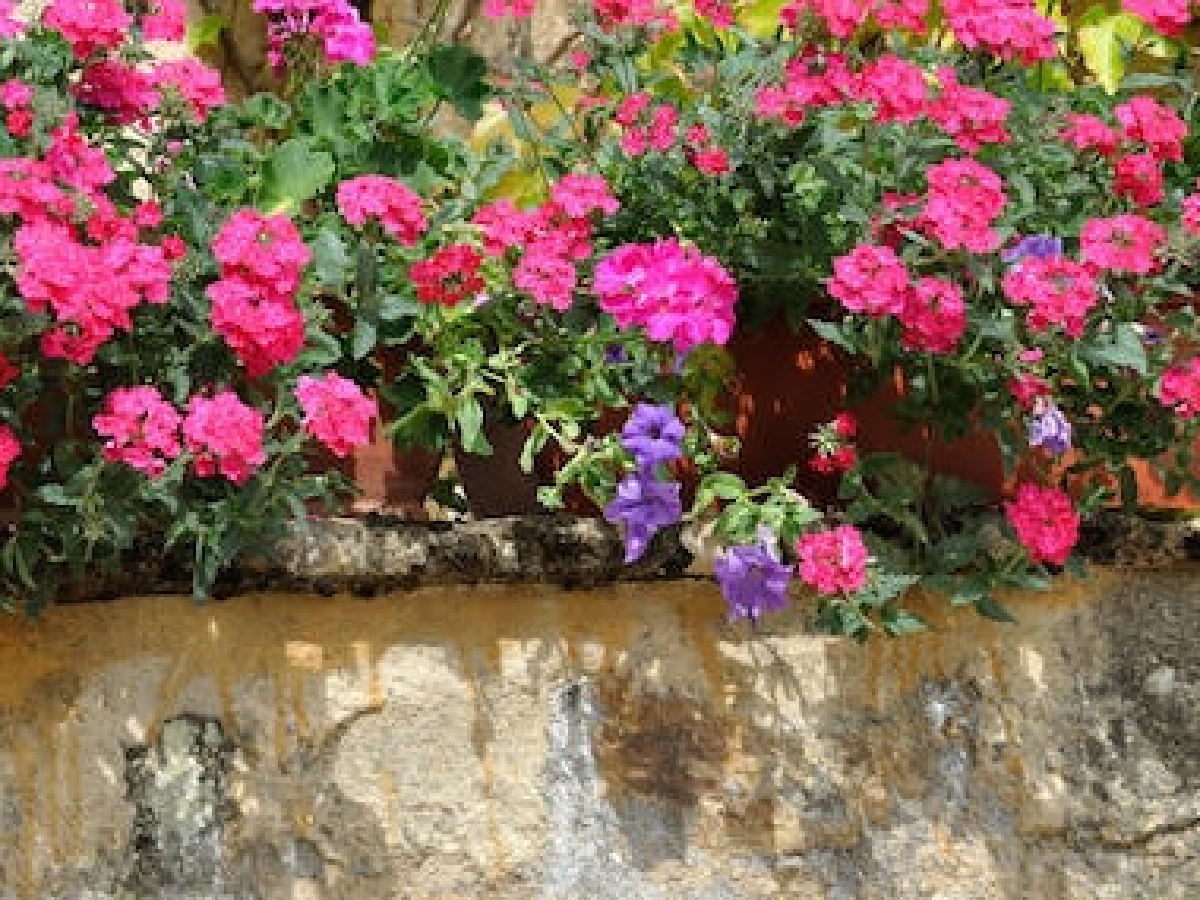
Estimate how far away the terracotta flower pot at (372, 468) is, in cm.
231.2
